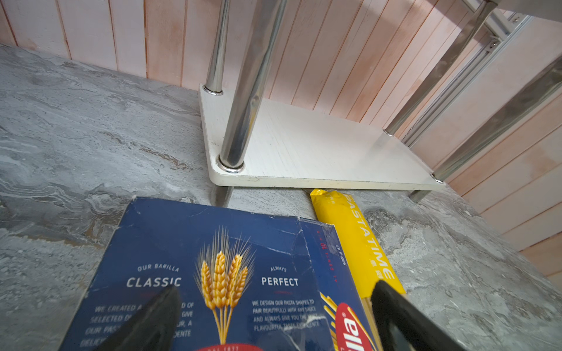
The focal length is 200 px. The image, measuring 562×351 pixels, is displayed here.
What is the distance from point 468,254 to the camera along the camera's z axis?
385mm

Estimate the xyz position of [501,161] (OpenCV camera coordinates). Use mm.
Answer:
(646, -49, 564)

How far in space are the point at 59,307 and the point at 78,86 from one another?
30.4 cm

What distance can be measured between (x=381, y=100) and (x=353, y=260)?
564 millimetres

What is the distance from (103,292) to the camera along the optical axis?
100mm

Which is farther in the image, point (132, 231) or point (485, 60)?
point (485, 60)

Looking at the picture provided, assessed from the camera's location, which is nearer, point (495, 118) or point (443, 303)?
point (443, 303)

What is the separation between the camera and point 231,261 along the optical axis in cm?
13.5

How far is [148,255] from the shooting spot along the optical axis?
0.392 feet

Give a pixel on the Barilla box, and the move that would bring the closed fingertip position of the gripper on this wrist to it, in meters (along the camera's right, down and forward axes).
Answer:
[228, 258], offset (-0.033, 0.001, 0.041)

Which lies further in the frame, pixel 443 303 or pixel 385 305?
pixel 443 303

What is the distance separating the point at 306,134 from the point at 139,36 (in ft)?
1.146

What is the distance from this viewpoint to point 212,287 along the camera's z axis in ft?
0.392

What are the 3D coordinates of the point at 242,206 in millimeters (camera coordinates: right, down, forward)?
(-44, 33, 255)

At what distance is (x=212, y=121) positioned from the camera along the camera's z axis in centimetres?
24.6

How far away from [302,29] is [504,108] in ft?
1.288

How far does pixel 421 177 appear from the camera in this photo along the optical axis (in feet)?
1.261

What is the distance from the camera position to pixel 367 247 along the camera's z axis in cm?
24.9
